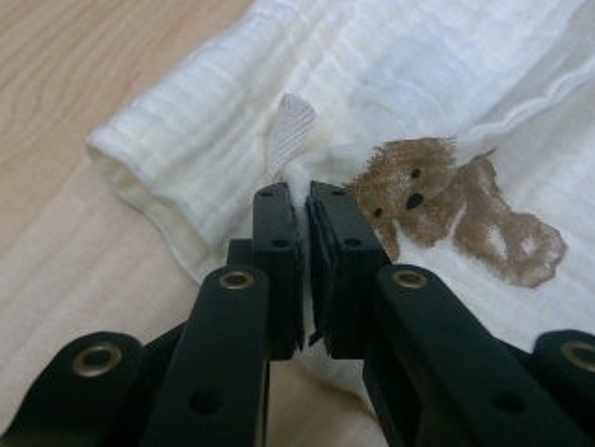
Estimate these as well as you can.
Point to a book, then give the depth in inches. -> I don't see the book anywhere in the frame.
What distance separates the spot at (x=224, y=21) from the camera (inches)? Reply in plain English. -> It's roughly 5.5 inches from the lens.
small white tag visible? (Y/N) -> Y.
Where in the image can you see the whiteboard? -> I don't see the whiteboard anywhere in the frame.
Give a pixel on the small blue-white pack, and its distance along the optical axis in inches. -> No small blue-white pack in view, so I can't say.
